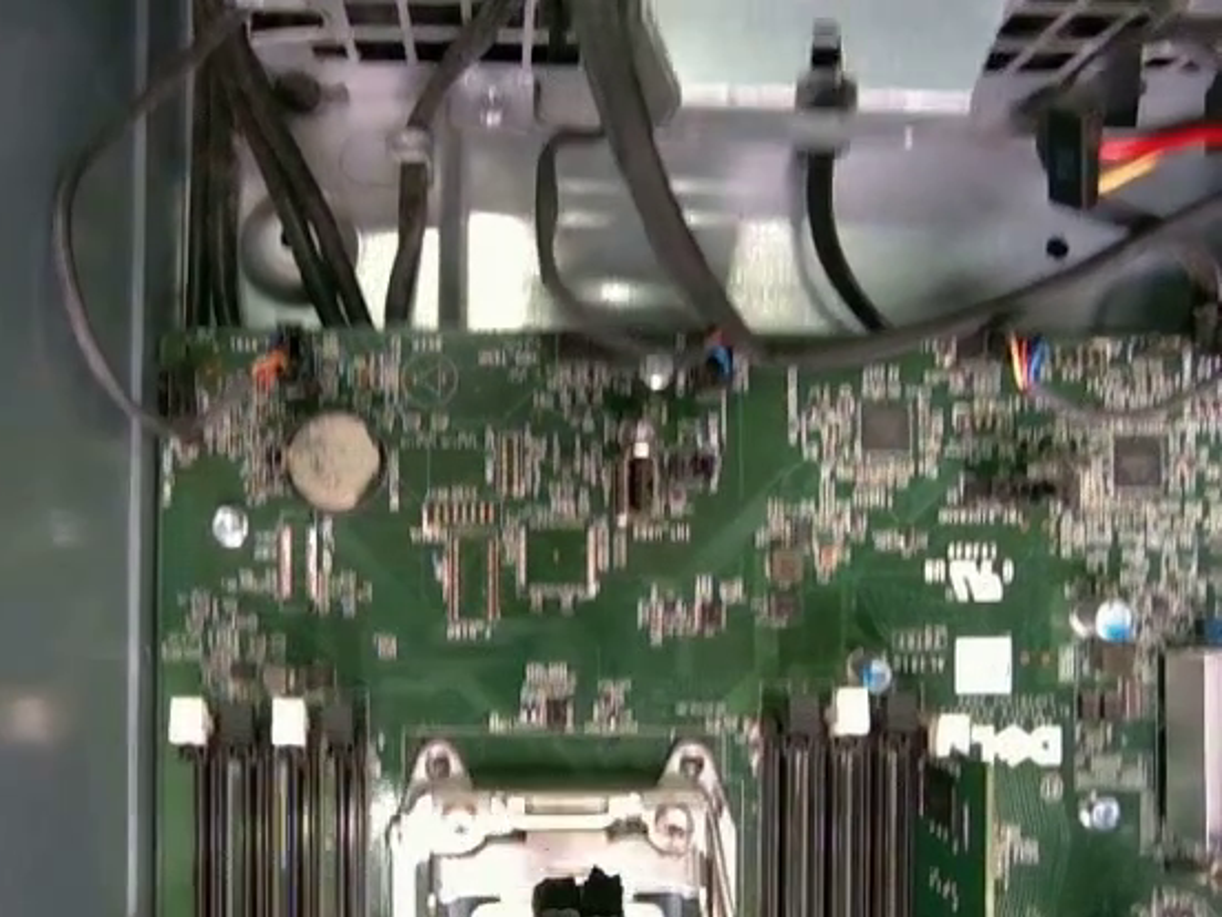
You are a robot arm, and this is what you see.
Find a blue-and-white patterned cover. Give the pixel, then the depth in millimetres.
I can't see the blue-and-white patterned cover here.

Find a round coin battery and give the pixel.
(333, 459)

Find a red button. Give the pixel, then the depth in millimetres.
I can't spot any red button.

